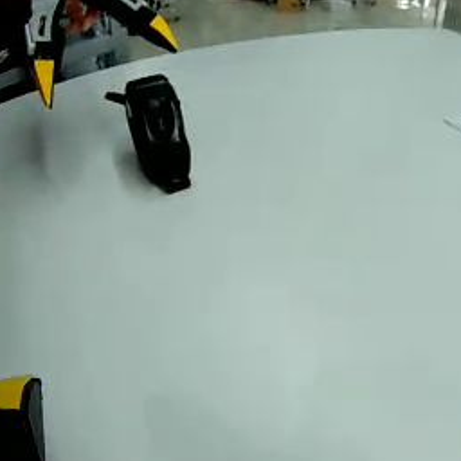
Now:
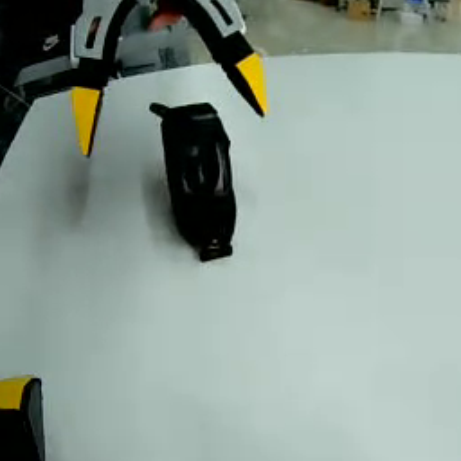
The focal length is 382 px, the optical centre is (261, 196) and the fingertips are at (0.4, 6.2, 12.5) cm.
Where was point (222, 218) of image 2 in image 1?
[180, 158]
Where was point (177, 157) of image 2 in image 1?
[140, 110]
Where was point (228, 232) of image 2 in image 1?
[186, 168]
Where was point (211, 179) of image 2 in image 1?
[169, 128]
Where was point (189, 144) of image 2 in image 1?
[150, 98]
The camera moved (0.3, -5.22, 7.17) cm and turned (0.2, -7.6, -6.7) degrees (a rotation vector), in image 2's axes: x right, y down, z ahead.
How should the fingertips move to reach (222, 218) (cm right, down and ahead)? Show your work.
Match in image 1: (180, 158)
Lens distortion: small
Corrected for the turn = (180, 158) rotated by (-0.2, 7.6, 6.7) degrees = (236, 154)
Shift in y = 154 - 218 = -64 px
Pixels from centre = 154 - 196 = -42 px
Depth = (focal length · move down - pixels from centre · move ahead) / shift = (382 · (-5.22) - (-42) · 7.17) / (-64) = (-1994.04 - (-301.14)) / (-64) = -1692.9 / (-64) = 26.5 cm
Right of the camera = (x - centre x) · depth / focal length = (222 - 261) · 26.5 / 382 = -2.7 cm
Down from the camera = (y - centre y) · depth / focal length = (218 - 196) · 26.5 / 382 = 1.5 cm
From the fingertips = (right, down, depth) - fingertips = (-2.7, 1.5, 26.5) - (0.4, 6.2, 12.5) = (-3.1, -4.7, 14.0) cm
Between the fingers? no
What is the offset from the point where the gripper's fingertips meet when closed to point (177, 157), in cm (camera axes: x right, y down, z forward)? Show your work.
Match in image 1: (140, 110)
Lens distortion: too large to triangulate
Depth ≈ 25.7 cm
Right of the camera = (x - centre x) · depth / focal length = (177 - 261) · 25.7 / 382 = -5.7 cm
Down from the camera = (y - centre y) · depth / focal length = (157 - 196) · 25.7 / 382 = -2.6 cm
From the fingertips = (right, down, depth) - fingertips = (-5.7, -2.6, 25.7) - (0.4, 6.2, 12.5) = (-6.1, -8.8, 13.2) cm
Between the fingers? no
